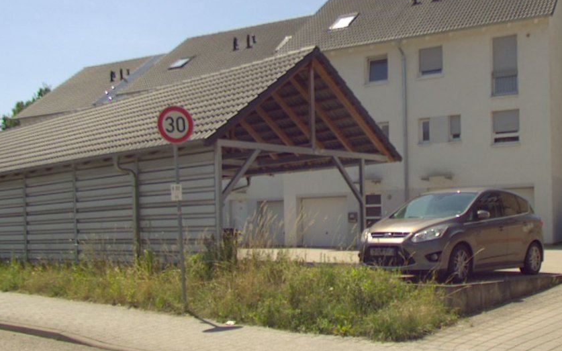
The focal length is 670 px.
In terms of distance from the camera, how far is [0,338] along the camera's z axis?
32.0 ft

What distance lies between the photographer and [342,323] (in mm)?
8615

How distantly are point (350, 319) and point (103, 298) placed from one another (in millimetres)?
5883

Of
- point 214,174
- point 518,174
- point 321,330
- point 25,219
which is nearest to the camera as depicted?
point 321,330

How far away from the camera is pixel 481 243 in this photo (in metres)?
10.8

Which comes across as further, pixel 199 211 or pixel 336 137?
pixel 336 137

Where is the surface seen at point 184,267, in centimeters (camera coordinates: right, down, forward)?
(-165, 153, 1144)

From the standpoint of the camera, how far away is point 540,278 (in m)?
11.3

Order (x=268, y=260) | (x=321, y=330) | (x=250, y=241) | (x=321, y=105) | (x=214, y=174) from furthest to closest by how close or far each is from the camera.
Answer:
(x=321, y=105) > (x=214, y=174) > (x=268, y=260) > (x=250, y=241) > (x=321, y=330)

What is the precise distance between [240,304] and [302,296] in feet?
3.71

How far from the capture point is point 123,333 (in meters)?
9.43

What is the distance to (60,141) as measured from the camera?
18520 millimetres

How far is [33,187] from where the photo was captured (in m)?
18.1

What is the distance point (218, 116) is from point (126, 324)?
16.1ft

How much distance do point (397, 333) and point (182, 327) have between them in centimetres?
319

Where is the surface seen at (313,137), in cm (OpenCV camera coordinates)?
(86, -95, 1757)

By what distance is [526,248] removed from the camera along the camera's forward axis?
11842mm

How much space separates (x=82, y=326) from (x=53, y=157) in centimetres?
829

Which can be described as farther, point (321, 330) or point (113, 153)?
point (113, 153)

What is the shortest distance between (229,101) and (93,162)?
4.00 meters

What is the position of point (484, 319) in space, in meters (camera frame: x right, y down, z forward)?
(2.79, 1.90, 8.92)

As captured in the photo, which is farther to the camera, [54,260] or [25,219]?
[25,219]

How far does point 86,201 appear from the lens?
16301mm
